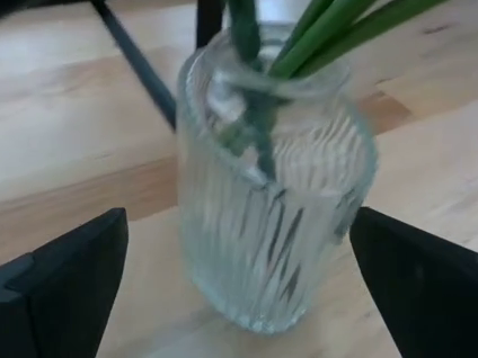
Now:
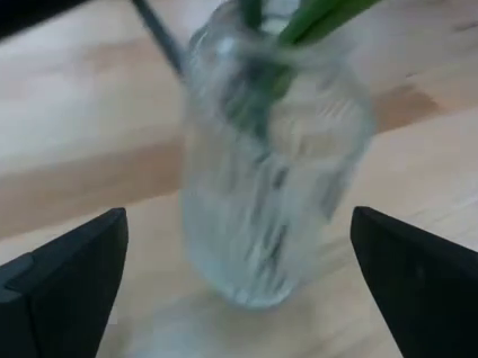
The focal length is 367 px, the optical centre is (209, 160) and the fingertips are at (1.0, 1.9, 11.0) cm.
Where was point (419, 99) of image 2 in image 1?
[392, 105]
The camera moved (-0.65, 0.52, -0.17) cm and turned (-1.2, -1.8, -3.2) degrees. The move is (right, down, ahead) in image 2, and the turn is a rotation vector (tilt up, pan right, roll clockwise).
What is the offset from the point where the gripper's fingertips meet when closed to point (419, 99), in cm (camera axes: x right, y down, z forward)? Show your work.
In image 1: (392, 105)
Lens distortion: small
Corrected for the turn = (392, 105) rotated by (1.2, 1.8, 3.2) degrees = (410, 107)
Parallax in x = 410 - 419 = -9 px, too small to triangulate
Depth by eye: about 22.2 cm
Right of the camera: about 12.9 cm
Down from the camera: about -3.8 cm
Offset = (right, down, depth) - fingertips = (12.9, -3.8, 22.2) - (1.0, 1.9, 11.0) = (11.9, -5.7, 11.2) cm
Would closing now pinch that exact spot? no
